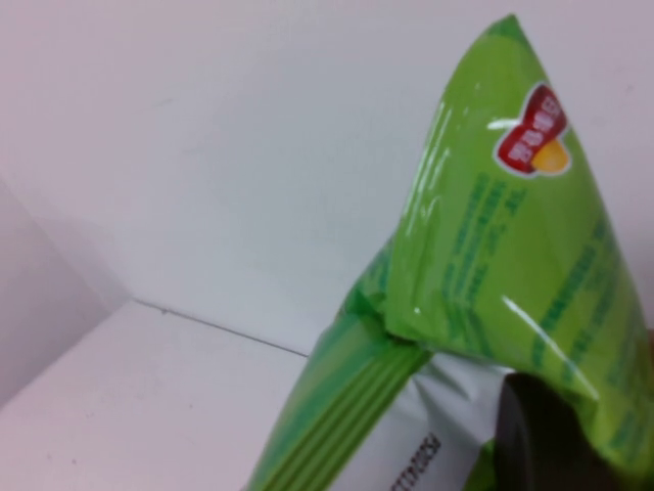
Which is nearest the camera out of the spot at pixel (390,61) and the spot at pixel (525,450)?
the spot at pixel (525,450)

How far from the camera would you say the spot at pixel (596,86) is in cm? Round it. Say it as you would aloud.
twenty-seven centimetres

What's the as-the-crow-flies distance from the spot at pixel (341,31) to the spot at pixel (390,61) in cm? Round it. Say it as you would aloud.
three centimetres

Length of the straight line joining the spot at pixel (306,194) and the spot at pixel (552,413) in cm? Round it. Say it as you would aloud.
thirty-seven centimetres

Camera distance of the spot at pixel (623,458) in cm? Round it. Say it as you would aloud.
nine centimetres

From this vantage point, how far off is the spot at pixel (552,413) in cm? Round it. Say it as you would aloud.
ten centimetres

